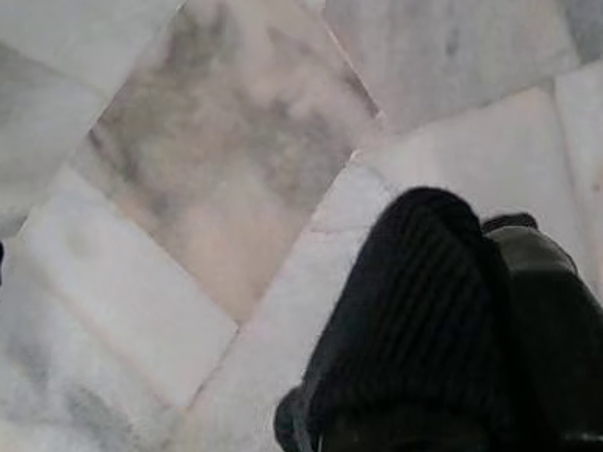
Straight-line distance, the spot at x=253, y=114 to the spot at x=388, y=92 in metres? Around 0.169 m, point to point.
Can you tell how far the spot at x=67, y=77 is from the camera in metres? The spot at x=67, y=77 sits about 0.878 m away.
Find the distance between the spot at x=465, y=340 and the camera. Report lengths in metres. The camera is 0.059 m from the spot at x=465, y=340.
